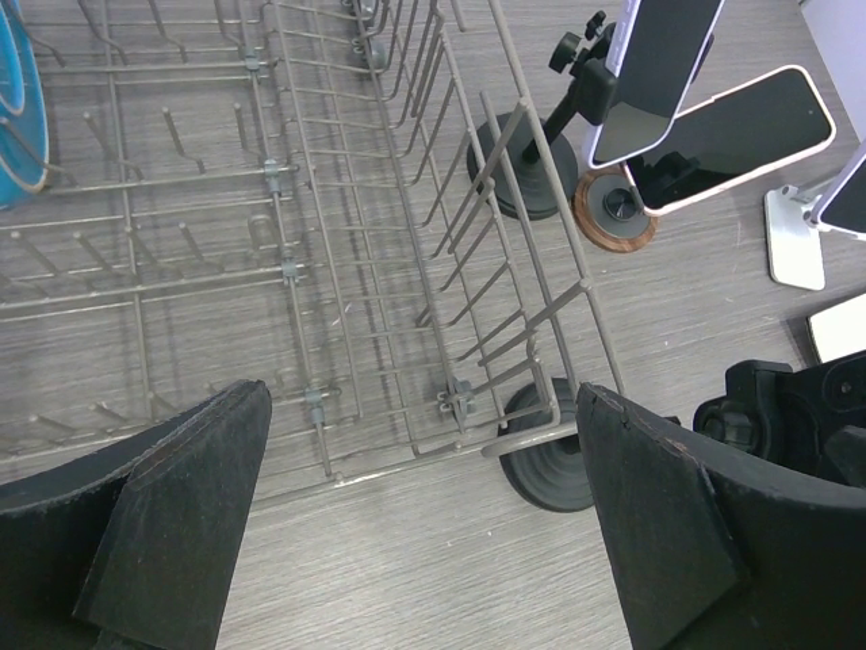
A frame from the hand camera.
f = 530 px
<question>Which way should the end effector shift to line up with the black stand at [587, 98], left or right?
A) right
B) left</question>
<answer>A</answer>
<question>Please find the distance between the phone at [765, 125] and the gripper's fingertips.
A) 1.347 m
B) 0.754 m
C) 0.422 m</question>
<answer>C</answer>
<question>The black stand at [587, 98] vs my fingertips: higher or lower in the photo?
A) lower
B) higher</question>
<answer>B</answer>
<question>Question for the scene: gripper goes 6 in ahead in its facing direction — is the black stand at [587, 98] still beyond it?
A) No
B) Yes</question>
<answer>B</answer>
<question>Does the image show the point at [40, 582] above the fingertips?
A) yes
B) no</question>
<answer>B</answer>
